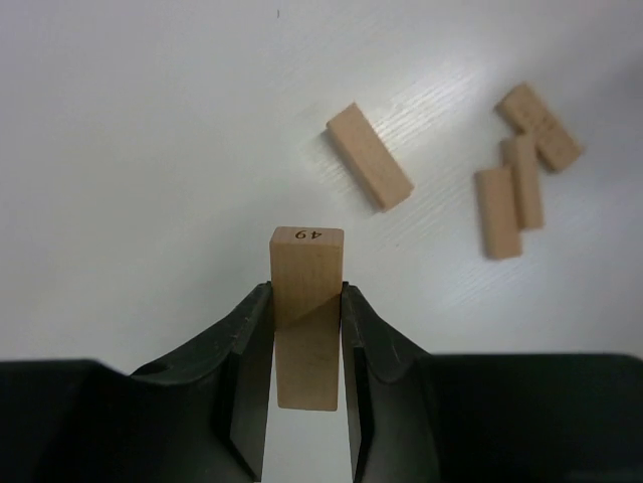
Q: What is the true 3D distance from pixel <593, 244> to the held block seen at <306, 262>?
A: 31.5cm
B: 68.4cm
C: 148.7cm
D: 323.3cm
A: A
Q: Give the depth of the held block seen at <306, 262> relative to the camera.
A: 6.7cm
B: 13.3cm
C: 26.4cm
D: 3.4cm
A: B
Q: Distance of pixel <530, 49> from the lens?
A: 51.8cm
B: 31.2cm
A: B
